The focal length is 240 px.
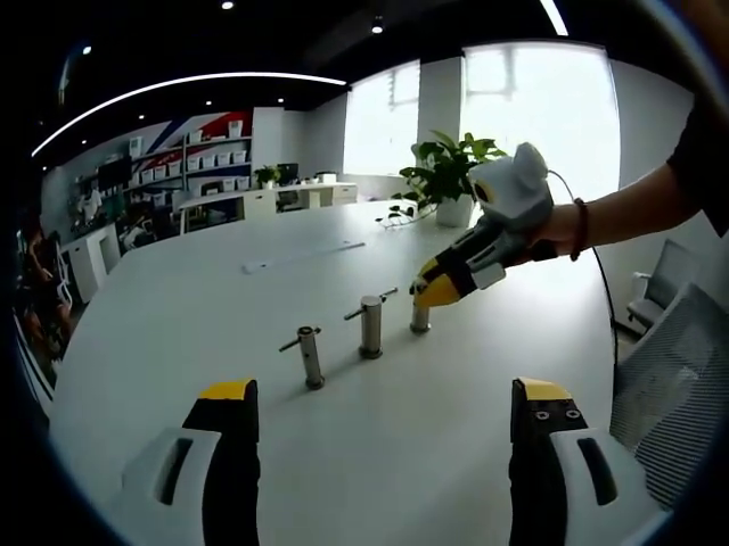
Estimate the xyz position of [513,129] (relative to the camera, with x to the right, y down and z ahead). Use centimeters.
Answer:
(138.6, -155.1, 188.2)

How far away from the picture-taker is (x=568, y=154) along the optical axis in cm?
153.4

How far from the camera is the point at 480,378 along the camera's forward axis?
21.4cm

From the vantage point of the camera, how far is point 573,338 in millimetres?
259

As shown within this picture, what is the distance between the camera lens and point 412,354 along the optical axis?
249 mm

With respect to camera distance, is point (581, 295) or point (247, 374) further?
point (581, 295)

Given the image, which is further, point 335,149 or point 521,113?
point 335,149

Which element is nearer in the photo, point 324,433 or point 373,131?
point 324,433

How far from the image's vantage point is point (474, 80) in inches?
77.47

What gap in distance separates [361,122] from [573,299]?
4.398 m

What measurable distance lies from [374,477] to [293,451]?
0.205ft

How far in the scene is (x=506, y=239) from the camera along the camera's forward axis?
8.40 inches

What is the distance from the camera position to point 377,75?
3.038m

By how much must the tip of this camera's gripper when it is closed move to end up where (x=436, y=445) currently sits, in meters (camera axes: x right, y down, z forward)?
(0.040, 0.070, 0.033)

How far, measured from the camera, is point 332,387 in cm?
20.1

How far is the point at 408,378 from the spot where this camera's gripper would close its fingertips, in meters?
0.111

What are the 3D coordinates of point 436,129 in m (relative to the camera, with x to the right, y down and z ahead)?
(0.691, -1.814, 2.486)

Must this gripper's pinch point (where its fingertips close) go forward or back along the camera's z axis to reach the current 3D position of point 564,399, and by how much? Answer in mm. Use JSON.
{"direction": "back", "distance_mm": 48}

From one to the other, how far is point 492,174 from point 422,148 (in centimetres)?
69.2

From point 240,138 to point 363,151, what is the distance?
2.699 metres

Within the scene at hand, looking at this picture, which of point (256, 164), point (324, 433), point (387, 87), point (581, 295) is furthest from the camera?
point (256, 164)

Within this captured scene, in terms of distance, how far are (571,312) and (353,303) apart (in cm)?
37.4

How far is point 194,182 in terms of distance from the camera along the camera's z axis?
3425 millimetres

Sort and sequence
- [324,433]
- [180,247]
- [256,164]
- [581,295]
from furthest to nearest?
[256,164] > [180,247] > [581,295] > [324,433]

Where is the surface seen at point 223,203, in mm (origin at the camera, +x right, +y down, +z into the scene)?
(-3031, -1448, 3805)

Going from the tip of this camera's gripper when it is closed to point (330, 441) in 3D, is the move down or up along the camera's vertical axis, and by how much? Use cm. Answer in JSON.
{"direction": "down", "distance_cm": 6.6}

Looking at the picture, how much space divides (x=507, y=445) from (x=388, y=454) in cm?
9.7
